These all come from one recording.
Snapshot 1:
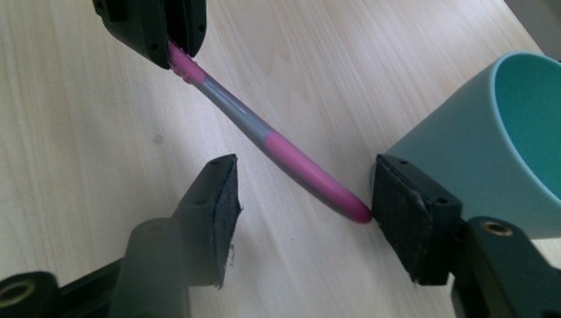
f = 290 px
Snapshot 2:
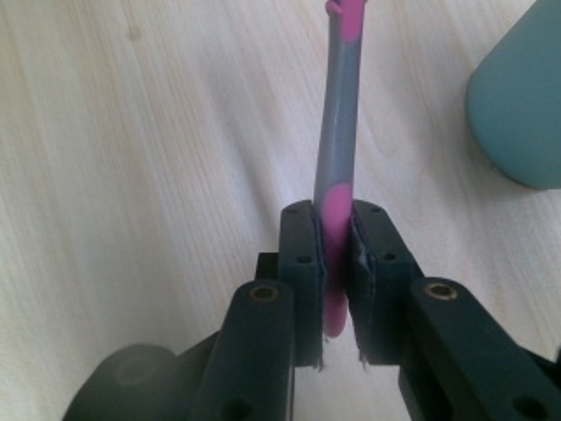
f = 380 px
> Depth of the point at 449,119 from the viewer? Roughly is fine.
Looking through the camera, the point at 449,119 is about 167 millimetres away.
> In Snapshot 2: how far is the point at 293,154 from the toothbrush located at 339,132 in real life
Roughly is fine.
The distance from the toothbrush located at 339,132 to the point at 293,154 is 77 millimetres.
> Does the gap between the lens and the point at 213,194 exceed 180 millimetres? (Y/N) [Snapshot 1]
N
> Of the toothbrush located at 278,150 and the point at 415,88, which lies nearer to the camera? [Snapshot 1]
Between the point at 415,88 and the toothbrush located at 278,150, the nearer to the camera turns out to be the toothbrush located at 278,150.
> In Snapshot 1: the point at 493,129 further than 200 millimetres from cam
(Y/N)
N
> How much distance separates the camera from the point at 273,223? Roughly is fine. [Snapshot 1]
The estimated depth of the point at 273,223 from the camera is 175 millimetres.
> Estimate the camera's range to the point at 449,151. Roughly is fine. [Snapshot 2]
The point at 449,151 sits 164 millimetres from the camera.
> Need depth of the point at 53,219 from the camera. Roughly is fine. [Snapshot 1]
The image puts the point at 53,219 at a depth of 143 millimetres.
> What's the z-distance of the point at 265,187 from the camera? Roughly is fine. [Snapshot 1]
Seen from the camera, the point at 265,187 lies at a depth of 182 millimetres.
